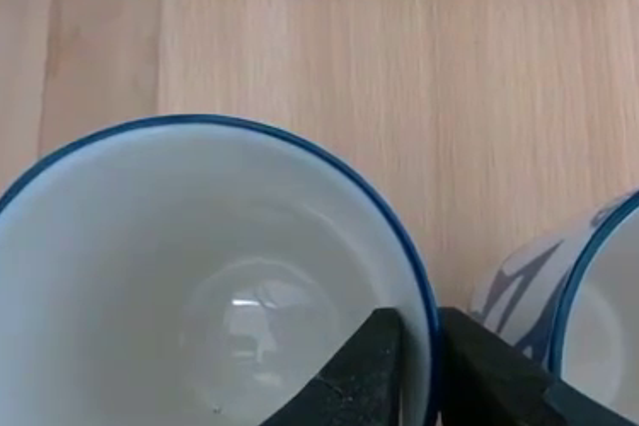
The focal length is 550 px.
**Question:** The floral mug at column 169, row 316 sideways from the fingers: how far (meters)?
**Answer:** Maybe 0.060 m left.

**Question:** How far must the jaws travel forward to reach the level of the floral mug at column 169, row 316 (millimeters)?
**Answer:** It's 26 mm.

